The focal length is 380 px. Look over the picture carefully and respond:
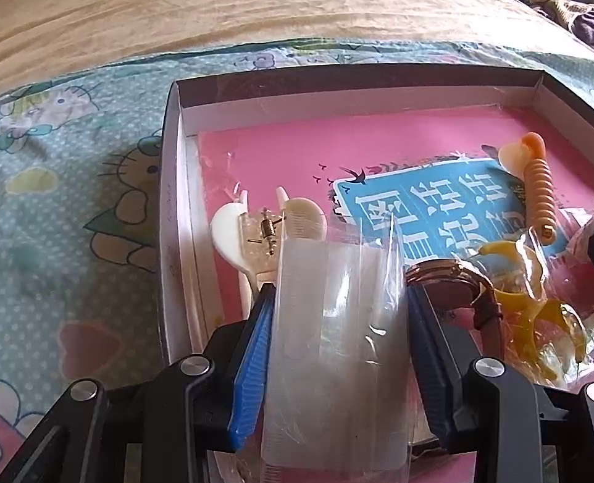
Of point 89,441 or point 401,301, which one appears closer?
point 89,441

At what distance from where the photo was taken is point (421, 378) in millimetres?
86

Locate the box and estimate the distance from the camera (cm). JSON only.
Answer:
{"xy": [359, 82], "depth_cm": 22.7}

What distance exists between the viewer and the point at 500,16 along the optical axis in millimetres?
485

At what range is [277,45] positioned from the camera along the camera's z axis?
305 mm

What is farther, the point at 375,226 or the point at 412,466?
the point at 375,226

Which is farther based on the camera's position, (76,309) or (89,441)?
(76,309)

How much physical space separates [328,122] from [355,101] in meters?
0.024

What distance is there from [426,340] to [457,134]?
0.190 metres

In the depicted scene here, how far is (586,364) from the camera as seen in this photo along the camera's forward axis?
4.87 inches

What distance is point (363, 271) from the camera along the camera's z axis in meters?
0.116

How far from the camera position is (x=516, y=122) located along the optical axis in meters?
0.253

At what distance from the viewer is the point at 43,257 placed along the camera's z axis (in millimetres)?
155

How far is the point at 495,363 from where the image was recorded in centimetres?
7.3

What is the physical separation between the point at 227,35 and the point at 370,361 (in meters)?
0.328

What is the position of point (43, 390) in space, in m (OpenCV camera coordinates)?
(-0.103, 0.062, 0.120)

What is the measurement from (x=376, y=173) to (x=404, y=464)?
15.3cm

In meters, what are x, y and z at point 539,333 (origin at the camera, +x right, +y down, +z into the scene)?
(0.093, 0.039, 0.124)
